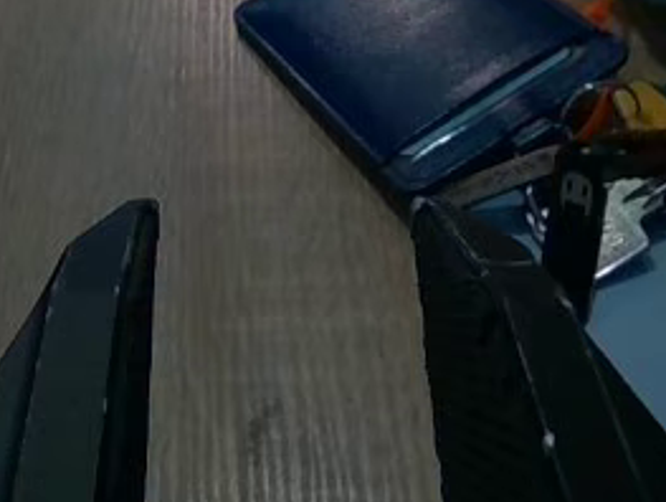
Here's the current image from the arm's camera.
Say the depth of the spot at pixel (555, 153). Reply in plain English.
Depth: 0.246 m.
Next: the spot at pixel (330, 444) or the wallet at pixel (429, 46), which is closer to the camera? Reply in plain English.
The spot at pixel (330, 444) sits closer.
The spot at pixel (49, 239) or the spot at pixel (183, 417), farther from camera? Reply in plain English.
Farther: the spot at pixel (49, 239)
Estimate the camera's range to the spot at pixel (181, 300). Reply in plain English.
About 0.239 m from the camera.
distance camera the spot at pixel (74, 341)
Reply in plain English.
It's about 0.082 m away.
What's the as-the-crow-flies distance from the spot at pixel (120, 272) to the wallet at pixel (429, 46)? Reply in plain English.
About 0.195 m apart.
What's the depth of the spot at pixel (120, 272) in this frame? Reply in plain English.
Its depth is about 0.091 m.
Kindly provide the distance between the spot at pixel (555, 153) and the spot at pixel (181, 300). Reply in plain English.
Approximately 0.096 m.
